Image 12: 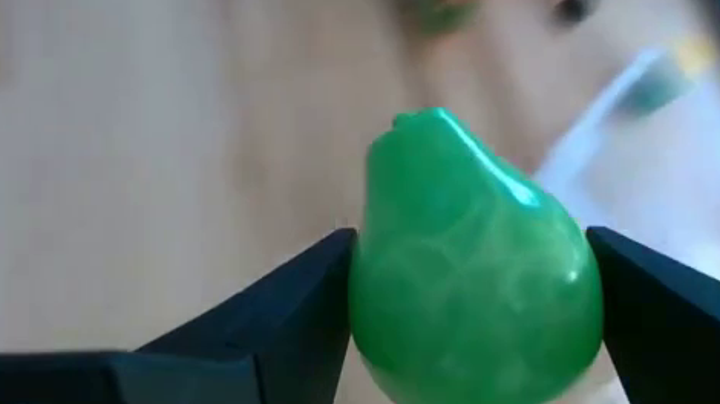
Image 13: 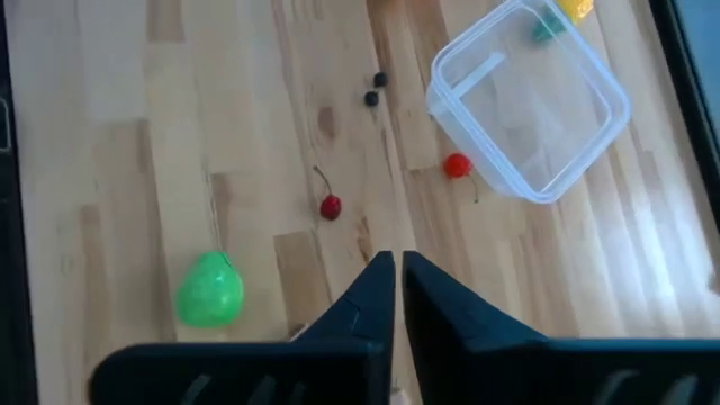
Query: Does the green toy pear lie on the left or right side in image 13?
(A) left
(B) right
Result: (A) left
